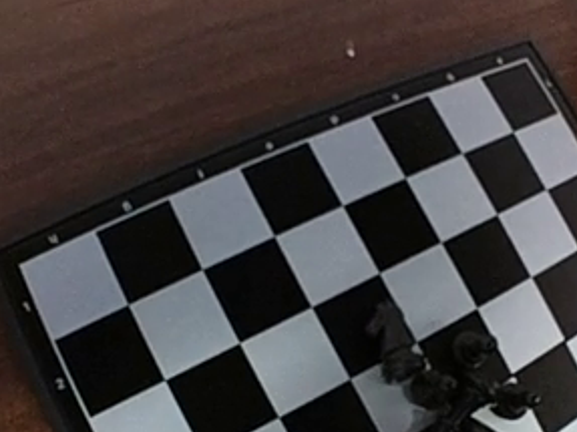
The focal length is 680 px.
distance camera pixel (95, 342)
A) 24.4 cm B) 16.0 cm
A)
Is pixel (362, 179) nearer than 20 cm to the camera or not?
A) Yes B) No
B)
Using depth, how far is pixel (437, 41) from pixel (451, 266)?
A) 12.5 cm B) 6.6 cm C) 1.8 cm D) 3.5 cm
A)
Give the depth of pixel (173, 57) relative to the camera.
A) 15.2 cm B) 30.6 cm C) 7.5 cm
B)
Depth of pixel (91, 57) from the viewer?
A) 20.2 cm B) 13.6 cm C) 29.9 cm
C)
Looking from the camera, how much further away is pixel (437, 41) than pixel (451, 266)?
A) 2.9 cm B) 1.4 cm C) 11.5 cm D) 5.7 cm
D)
